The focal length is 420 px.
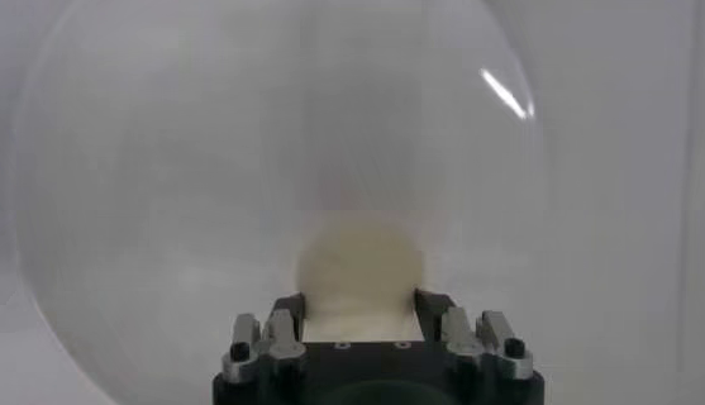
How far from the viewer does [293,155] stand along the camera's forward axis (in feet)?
0.833

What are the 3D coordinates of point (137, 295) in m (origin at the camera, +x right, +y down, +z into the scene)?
(-0.119, 0.051, 0.225)

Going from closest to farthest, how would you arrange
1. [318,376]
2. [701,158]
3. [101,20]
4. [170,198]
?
[318,376], [101,20], [170,198], [701,158]

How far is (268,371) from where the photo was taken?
0.147 meters

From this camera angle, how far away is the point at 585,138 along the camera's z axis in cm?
33.3

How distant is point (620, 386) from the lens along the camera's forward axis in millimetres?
372

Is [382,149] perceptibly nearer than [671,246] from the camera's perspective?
Yes

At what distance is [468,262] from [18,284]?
27.1 cm

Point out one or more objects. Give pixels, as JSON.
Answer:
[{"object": "bun", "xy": [360, 268]}]

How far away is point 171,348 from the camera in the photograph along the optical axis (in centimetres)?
23.3

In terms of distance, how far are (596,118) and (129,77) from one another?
0.333 meters

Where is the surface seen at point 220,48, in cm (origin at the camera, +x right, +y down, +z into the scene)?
(-7.3, -8.6, 23.1)

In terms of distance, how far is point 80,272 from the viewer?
0.211m

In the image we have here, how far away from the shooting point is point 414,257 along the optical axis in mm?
285

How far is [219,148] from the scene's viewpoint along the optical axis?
238 mm

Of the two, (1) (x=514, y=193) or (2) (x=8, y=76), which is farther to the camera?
(1) (x=514, y=193)

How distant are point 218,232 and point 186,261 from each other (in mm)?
24

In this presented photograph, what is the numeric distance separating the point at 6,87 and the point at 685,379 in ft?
1.862
